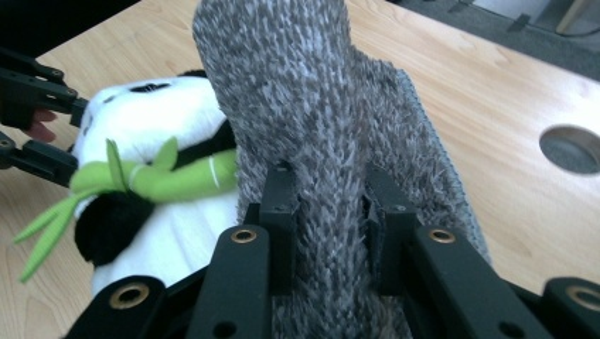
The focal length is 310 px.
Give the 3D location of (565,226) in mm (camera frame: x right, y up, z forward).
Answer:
(190, -41, 218)

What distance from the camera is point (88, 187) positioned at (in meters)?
0.15

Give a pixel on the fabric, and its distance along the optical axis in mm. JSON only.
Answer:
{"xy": [312, 120], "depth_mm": 85}

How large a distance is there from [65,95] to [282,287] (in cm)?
24.8

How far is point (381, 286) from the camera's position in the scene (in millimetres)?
78

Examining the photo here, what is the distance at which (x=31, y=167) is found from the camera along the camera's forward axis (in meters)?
0.19

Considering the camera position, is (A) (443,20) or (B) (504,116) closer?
(B) (504,116)

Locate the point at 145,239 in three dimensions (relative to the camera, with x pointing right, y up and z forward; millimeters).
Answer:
(-73, -33, 145)

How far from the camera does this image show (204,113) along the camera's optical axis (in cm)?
18.3

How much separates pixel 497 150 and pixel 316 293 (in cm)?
24.2

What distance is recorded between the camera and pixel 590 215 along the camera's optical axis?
0.721 feet

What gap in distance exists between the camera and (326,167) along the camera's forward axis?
0.08 metres

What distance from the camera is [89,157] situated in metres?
0.17

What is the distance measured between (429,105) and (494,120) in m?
0.06

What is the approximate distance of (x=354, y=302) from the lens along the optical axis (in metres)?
0.08

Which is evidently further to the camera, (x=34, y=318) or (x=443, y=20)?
(x=443, y=20)

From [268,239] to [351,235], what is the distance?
0.03 metres

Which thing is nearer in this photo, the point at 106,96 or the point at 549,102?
the point at 106,96
